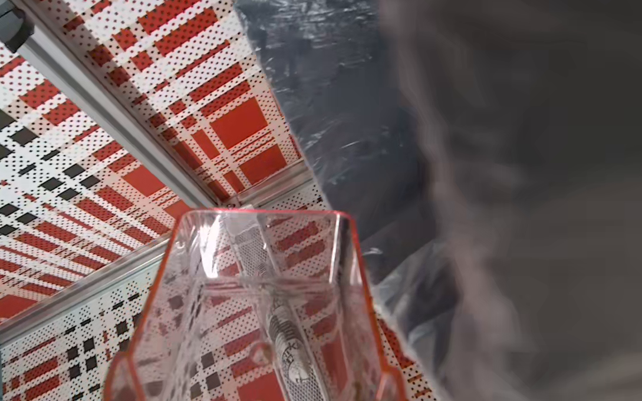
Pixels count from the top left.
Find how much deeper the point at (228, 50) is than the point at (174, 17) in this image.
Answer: approximately 6.6 cm
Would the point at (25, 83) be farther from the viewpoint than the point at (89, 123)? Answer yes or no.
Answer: no
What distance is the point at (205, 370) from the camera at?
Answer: approximately 11.4 cm
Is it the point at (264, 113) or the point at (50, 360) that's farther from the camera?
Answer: the point at (50, 360)
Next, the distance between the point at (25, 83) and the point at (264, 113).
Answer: approximately 30.2 cm
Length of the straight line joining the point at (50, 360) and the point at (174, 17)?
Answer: approximately 64.0 cm
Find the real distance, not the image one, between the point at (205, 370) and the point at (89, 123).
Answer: approximately 41.0 cm
